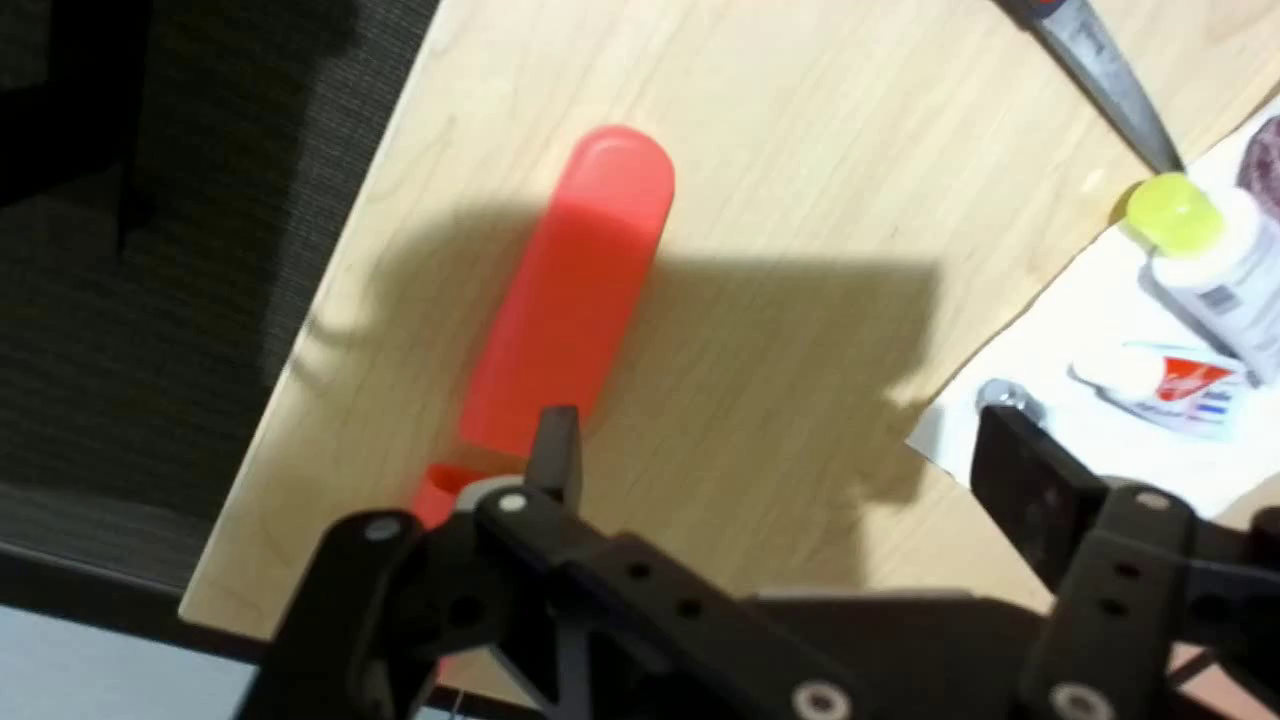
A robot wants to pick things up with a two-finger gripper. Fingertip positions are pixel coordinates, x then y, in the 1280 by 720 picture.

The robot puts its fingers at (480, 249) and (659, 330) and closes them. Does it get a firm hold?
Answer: Yes

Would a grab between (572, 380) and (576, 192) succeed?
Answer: No

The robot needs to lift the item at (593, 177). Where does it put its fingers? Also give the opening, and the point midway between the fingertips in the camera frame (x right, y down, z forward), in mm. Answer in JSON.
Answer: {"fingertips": [[481, 262], [653, 328]], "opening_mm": 64, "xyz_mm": [-26, -22, 253]}

